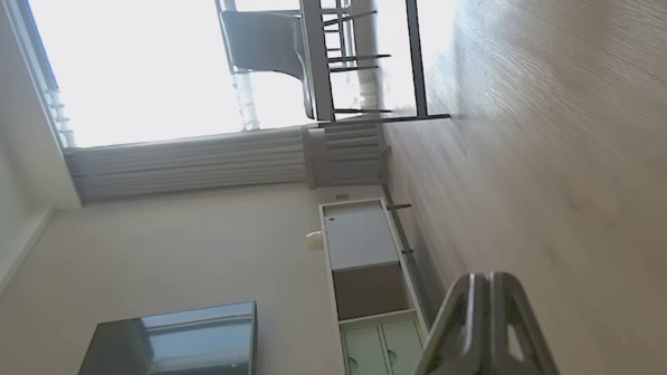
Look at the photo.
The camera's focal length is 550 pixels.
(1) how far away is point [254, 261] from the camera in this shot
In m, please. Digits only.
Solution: 3.38
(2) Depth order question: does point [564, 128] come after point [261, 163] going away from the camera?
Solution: No.
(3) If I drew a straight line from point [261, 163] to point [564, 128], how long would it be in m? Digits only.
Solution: 3.07
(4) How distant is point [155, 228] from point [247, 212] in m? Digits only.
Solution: 0.54
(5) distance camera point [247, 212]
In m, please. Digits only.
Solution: 3.83
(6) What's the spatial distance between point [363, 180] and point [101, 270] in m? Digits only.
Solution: 1.58
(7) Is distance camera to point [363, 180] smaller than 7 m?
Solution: Yes.
